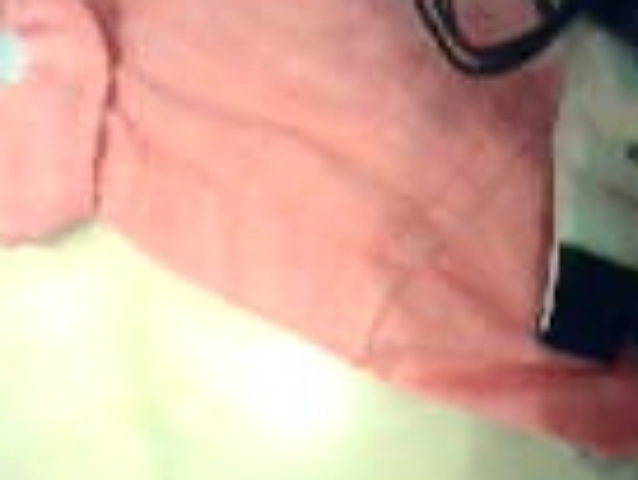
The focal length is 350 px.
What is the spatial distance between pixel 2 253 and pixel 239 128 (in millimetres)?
133

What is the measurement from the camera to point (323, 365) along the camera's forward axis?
0.107 m

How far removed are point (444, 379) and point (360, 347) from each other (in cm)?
2.3

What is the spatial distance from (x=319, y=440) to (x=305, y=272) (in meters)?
0.056

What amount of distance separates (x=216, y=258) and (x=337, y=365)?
0.160 feet

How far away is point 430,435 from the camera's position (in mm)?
102

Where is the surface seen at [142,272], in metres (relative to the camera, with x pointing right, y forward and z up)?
(-0.061, 0.117, -0.008)

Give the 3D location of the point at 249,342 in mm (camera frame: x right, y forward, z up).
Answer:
(-22, 111, -32)

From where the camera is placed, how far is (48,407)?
0.126 m

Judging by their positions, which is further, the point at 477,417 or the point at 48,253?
the point at 48,253

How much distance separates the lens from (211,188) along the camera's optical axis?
107 mm

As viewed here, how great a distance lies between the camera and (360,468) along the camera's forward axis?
104mm

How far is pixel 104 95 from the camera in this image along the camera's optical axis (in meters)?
0.109

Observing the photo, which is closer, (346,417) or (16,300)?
(346,417)

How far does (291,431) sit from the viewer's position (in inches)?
4.24

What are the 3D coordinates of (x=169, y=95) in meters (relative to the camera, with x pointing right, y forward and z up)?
(-0.040, 0.105, 0.047)

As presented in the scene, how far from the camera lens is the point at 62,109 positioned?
115 millimetres

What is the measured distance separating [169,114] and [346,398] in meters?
0.103

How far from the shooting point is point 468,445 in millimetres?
100

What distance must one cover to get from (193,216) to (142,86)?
0.151 feet
